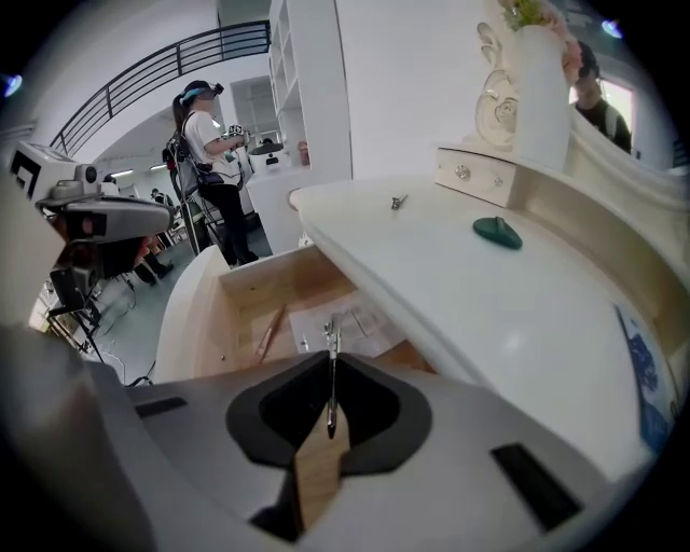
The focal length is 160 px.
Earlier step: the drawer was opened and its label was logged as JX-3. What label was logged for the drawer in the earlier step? The drawer's label was logged as JX-3.
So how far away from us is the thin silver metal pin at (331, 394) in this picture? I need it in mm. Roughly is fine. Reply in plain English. The distance between the lens and the thin silver metal pin at (331, 394) is 99 millimetres.
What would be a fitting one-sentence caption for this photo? A gripper works over an open drawer of a white dressing table while a person wearing a headset stands in the background.
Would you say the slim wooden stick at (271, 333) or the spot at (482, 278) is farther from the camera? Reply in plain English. Of the pair the slim wooden stick at (271, 333) and the spot at (482, 278), the one farther out is the slim wooden stick at (271, 333).
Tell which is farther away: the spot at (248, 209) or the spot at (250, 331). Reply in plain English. Of the pair the spot at (248, 209) and the spot at (250, 331), the one farther out is the spot at (248, 209).
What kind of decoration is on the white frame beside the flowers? Carved scrolls and swirls
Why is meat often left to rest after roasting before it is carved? Resting helps the meat hold on to its juices when it is cut.
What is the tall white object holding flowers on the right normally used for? Displaying flowers
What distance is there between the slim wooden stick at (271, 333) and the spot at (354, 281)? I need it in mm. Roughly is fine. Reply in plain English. Going straight from the slim wooden stick at (271, 333) to the spot at (354, 281) covers 169 millimetres.
